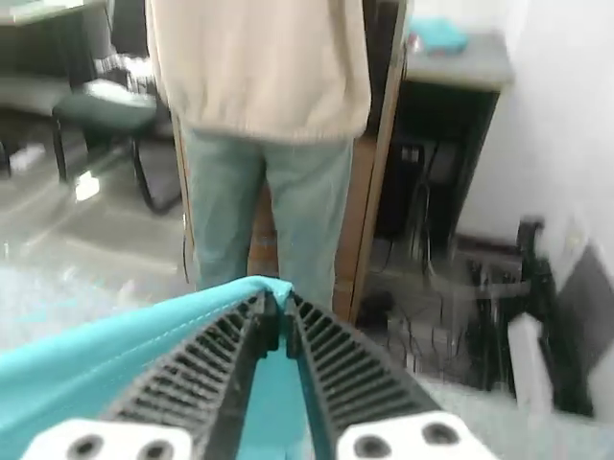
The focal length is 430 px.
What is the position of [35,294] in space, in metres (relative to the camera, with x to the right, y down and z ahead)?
(-0.272, 0.071, 0.449)

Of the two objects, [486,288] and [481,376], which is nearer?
[481,376]

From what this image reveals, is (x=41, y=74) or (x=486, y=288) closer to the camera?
(x=486, y=288)

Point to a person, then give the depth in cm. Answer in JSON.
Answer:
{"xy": [260, 106], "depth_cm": 74.4}

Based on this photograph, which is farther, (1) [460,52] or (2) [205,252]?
(1) [460,52]

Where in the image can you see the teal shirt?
(106, 368)

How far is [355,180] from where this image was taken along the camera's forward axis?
1.167 metres

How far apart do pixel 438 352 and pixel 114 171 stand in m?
1.595

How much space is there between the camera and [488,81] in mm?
1234

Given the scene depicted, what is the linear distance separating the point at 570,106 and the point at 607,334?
0.707 m

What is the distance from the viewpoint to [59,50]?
1965mm

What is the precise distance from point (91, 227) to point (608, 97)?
1793mm

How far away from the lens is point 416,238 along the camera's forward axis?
68.72 inches

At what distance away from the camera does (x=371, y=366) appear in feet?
0.312

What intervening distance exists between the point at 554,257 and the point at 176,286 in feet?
4.098

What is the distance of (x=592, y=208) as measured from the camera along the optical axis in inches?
48.63

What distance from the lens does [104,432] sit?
7.2 cm

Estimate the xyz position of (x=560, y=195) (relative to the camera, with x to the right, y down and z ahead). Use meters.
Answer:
(0.839, -0.097, 1.414)

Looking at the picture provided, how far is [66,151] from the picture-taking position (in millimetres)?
2131
